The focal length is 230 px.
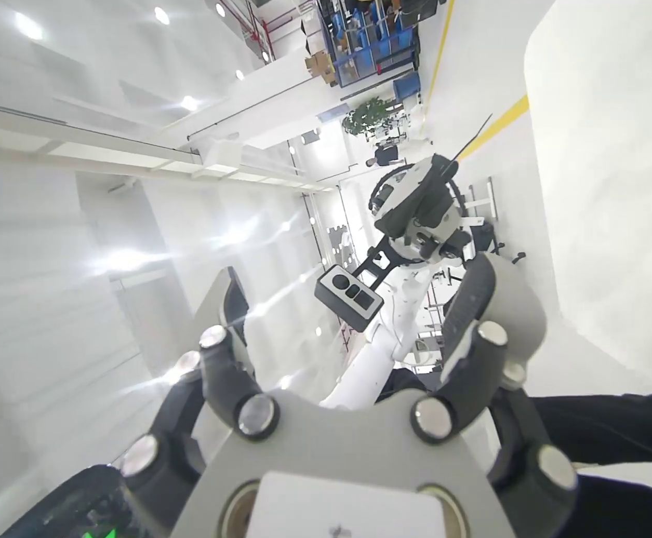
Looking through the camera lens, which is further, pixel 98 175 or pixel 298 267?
pixel 298 267

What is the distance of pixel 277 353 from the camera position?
8305 millimetres

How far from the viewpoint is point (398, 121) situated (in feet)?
22.758

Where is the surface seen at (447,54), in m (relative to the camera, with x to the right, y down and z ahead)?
(1.584, -2.794, 2.665)

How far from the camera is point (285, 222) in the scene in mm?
9478

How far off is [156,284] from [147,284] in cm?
17.4

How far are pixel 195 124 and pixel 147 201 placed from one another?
2.416 m

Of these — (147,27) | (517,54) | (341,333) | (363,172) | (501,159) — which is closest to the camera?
(517,54)

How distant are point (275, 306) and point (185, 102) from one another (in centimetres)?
659.5

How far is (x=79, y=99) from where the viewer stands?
478.8 centimetres

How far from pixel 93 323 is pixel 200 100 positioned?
6122 mm

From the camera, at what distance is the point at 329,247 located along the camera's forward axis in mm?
10431

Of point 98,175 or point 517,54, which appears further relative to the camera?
point 98,175

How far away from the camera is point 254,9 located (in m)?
7.100

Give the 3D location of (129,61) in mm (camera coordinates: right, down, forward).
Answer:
(-4424, -4722, 5321)

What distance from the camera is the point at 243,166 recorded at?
7086 millimetres

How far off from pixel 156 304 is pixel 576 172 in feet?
25.313

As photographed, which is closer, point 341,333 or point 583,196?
point 583,196

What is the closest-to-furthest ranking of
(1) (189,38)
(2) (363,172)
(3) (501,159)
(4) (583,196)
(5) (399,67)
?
(4) (583,196), (3) (501,159), (5) (399,67), (1) (189,38), (2) (363,172)

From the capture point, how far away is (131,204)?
20.709 ft

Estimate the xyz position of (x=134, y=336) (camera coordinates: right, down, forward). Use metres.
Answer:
(-4.451, 1.548, 6.049)

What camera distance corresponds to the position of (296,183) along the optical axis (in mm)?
8967

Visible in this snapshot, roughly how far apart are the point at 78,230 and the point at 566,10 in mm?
7875
